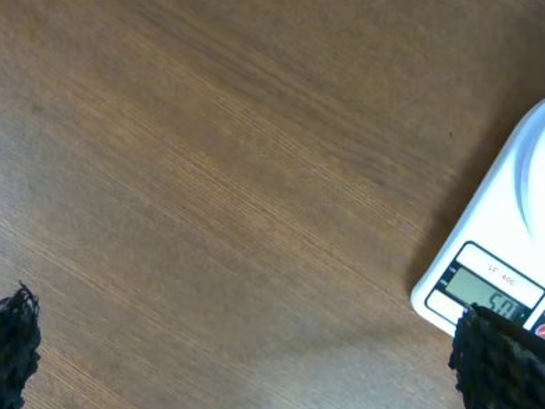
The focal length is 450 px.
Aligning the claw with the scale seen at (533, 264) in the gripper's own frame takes 19.2 cm to the right and 12.2 cm down.
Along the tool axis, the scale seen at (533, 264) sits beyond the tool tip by 17.7 cm.
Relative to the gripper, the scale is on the right.
